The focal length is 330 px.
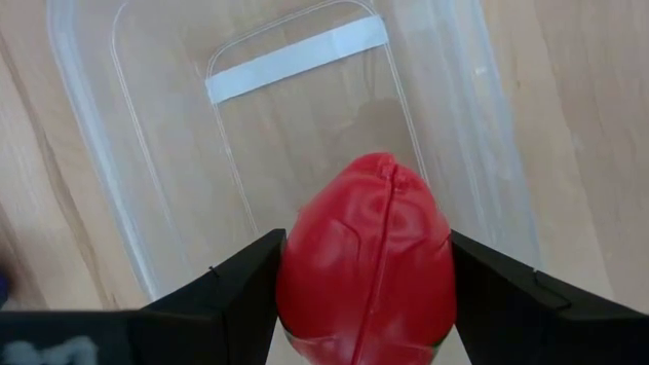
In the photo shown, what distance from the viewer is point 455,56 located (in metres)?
0.128

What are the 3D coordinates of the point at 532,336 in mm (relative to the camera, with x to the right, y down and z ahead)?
(38, 28, 60)

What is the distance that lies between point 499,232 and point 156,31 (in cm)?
17.5

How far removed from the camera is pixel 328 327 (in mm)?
73

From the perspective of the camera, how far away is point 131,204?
6.67 inches

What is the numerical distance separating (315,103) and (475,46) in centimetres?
6.6

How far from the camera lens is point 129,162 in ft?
0.544

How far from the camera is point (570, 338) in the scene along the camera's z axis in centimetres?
5.2

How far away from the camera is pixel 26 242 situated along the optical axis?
0.188 meters

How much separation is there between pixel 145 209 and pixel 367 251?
139 mm

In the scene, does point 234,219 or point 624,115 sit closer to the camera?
point 624,115

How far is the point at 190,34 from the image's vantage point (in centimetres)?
14.9

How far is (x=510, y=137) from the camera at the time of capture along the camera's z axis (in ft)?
0.423

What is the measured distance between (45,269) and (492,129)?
24.3 centimetres

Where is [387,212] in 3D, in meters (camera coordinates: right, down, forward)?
(0.014, 0.007, 0.073)

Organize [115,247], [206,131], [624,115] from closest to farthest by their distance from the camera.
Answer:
[624,115], [206,131], [115,247]

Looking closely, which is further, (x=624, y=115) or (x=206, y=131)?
(x=206, y=131)

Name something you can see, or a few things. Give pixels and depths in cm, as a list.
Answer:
- tupperware [130,152]: 16.5 cm
